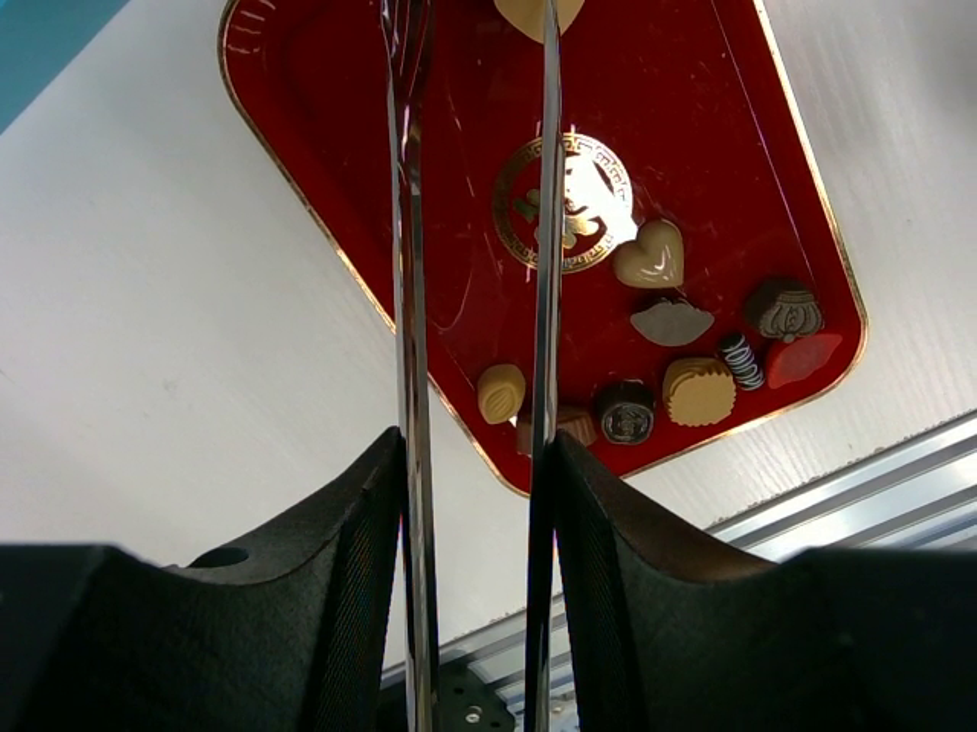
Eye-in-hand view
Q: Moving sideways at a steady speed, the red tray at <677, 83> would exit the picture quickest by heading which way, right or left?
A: right
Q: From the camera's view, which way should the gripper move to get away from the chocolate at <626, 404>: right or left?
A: left
